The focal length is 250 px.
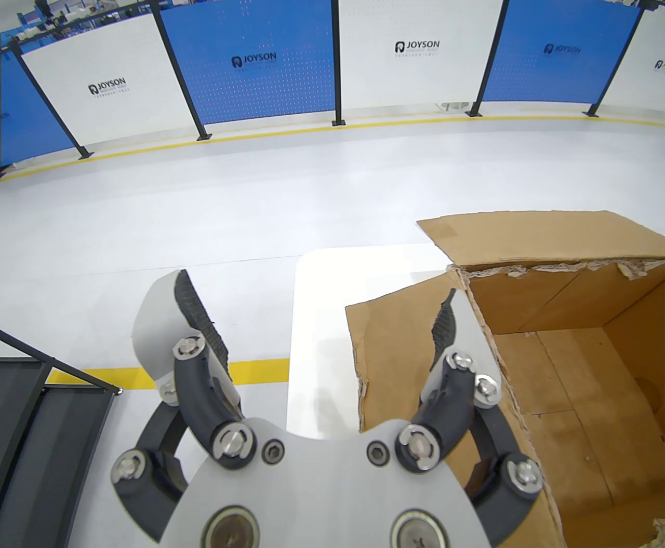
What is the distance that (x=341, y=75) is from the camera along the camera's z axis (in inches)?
88.53

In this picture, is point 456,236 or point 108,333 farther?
point 108,333

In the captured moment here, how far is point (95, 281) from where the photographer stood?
4.464ft

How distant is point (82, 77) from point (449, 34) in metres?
3.338

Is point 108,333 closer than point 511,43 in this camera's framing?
Yes

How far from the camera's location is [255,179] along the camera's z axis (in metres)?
1.953

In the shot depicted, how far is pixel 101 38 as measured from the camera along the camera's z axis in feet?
5.997

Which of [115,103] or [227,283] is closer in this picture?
[227,283]

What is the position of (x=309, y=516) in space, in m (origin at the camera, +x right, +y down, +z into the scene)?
(-0.003, 0.061, 0.061)

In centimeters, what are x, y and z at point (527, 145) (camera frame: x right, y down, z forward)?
(185.9, -122.9, 213.0)

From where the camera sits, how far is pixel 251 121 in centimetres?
250.7

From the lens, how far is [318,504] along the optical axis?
6.3 cm

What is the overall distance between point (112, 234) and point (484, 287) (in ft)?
6.934

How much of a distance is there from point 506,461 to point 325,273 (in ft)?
1.262

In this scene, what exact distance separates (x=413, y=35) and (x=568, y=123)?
1.950 m

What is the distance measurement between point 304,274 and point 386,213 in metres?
1.315

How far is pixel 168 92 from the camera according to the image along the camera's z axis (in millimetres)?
2224

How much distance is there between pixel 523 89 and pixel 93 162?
176.80 inches

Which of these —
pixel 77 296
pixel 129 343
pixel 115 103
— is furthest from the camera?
pixel 115 103

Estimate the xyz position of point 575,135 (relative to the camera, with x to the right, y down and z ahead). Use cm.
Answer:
(253.4, -145.7, 225.8)

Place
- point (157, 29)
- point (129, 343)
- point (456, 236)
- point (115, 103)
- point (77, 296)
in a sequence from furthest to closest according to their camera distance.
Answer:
point (115, 103) → point (157, 29) → point (77, 296) → point (129, 343) → point (456, 236)

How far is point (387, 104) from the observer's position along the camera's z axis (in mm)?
2463

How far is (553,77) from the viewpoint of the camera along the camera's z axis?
7.461 ft
